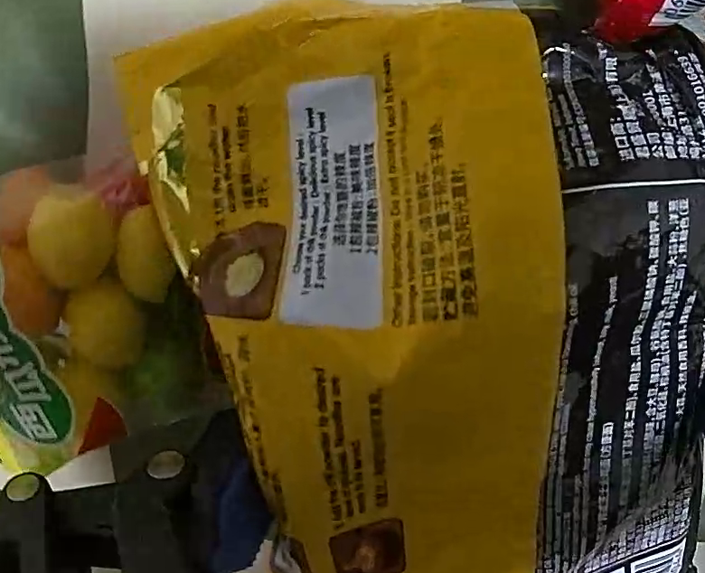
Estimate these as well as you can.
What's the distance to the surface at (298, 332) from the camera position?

I'd say 3.2 inches.

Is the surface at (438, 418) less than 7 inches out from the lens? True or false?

true

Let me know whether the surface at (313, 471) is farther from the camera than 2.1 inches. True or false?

true

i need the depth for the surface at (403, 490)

The depth is 3.5 inches.

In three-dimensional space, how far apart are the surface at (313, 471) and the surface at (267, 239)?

My estimate is 1.4 inches.

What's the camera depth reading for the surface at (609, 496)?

Looks like 3.7 inches.

